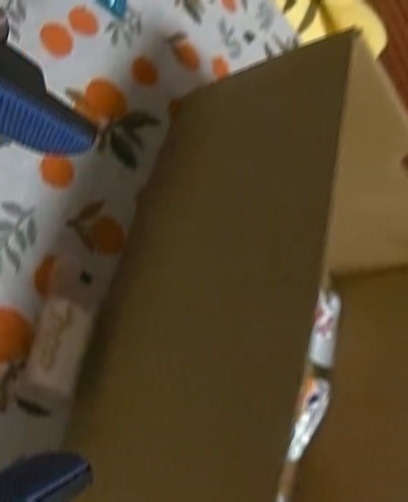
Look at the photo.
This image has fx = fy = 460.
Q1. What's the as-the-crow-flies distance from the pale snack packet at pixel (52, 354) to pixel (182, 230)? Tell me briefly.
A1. Roughly 7.9 centimetres in a straight line.

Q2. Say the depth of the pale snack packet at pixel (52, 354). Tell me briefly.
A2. 18.6 centimetres, roughly.

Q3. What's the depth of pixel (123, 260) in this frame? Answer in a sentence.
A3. It's 23.1 centimetres away.

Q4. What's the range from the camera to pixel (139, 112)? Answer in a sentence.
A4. The depth is 25.9 centimetres.

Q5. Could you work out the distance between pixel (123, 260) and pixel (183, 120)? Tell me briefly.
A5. Looks like 9.3 centimetres.

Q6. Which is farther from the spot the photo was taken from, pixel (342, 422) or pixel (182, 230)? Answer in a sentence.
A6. The more distant is pixel (342, 422).

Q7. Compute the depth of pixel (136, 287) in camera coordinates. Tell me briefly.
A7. Roughly 21.0 centimetres.

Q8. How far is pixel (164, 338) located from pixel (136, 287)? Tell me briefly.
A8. Best guess: 3.9 centimetres.

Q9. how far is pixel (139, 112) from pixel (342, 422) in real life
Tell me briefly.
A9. Approximately 27.3 centimetres.

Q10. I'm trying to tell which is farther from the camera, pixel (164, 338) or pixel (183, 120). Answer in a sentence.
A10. It would be pixel (183, 120).

